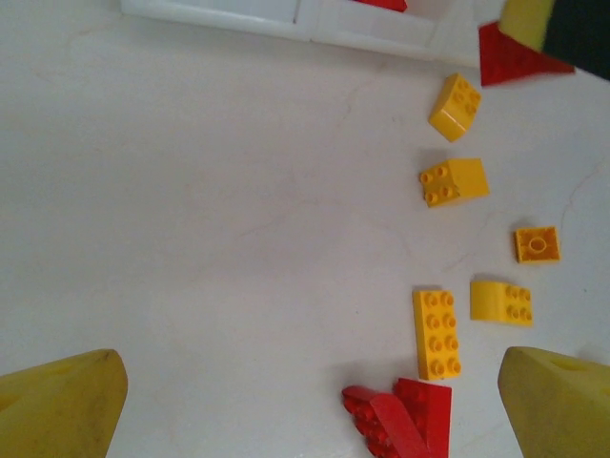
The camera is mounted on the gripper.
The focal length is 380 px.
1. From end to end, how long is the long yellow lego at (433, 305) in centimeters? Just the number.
6.1
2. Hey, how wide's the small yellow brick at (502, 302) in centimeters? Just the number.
3.1
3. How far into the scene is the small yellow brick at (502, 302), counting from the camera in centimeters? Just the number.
29.8
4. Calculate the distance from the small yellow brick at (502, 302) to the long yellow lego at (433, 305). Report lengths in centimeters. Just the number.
6.9
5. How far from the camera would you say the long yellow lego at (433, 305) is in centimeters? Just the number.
27.4
